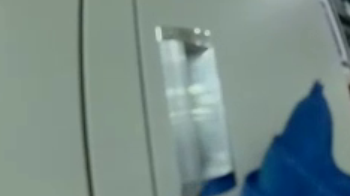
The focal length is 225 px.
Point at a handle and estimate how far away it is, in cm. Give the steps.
Position in the image: (187, 106)
Opposite edges: (182, 27), (210, 192)
Apparent size = sqrt((210 - 182)^2 + (192 - 27)^2) = 167 px
Actual size: about 10.6 cm
Depth = focal length * actual size / apparent size = 225 * 10.6 / 167 = 14.3 cm
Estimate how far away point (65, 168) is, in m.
0.09
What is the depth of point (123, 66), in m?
0.12
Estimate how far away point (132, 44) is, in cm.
12.4
